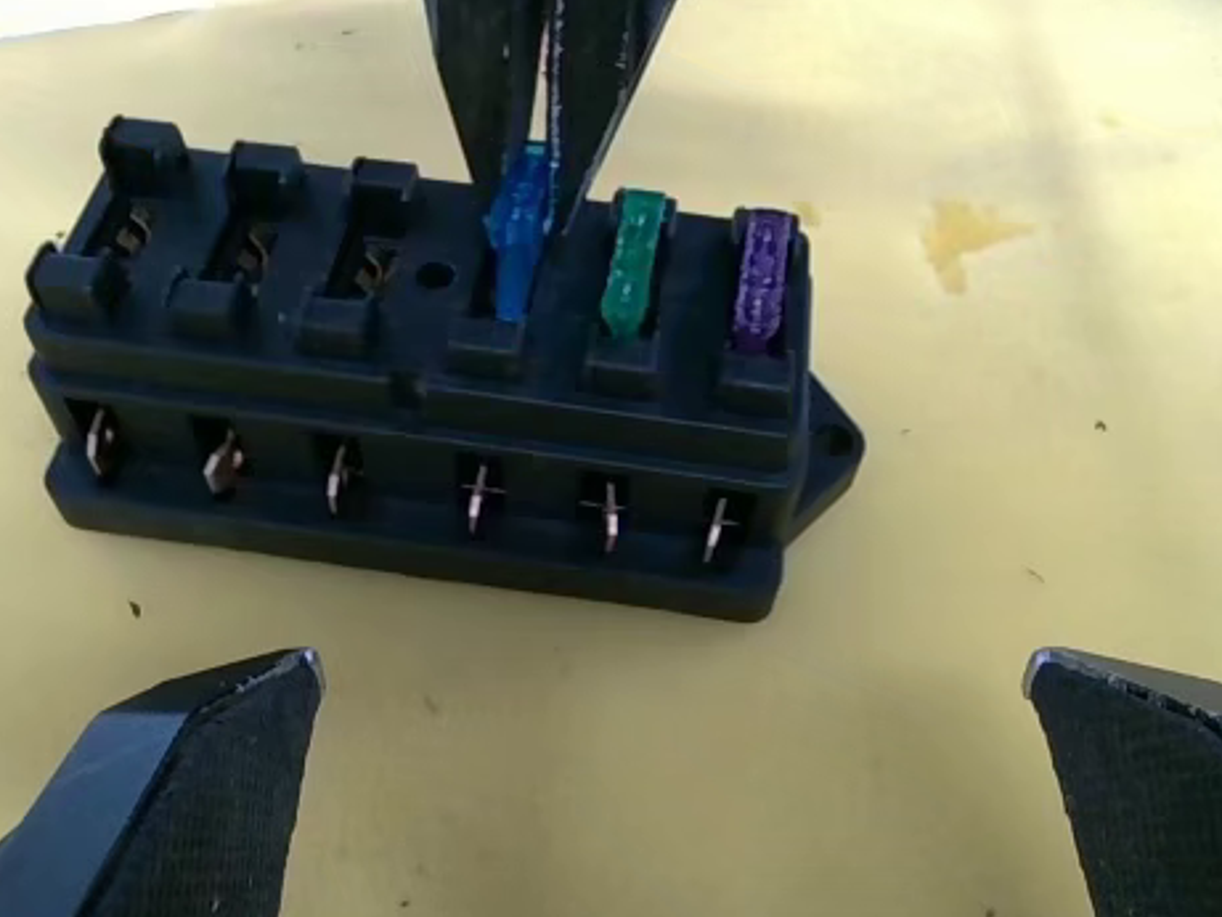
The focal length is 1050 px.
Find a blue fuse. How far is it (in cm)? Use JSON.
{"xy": [518, 218], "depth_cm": 11.5}
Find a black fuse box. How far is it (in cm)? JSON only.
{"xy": [277, 367], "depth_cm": 11.4}
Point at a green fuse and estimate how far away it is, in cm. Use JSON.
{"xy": [642, 208], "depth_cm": 11.8}
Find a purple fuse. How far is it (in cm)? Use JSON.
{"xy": [767, 247], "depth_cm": 11.7}
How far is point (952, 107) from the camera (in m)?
0.18
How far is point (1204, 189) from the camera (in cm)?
17.4
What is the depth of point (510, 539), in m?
0.12
